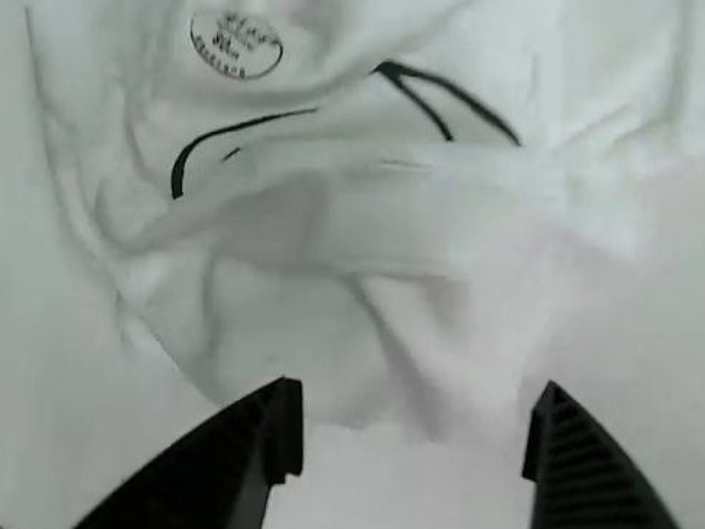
Need the oval printed label's length. Use cm. Number only. 2.8
How wide does the hand have to open to take the oval printed label? Use cm. Number only. 1.8
How far does the oval printed label lie from the point of view of this shot? Use cm. Number only. 18.7
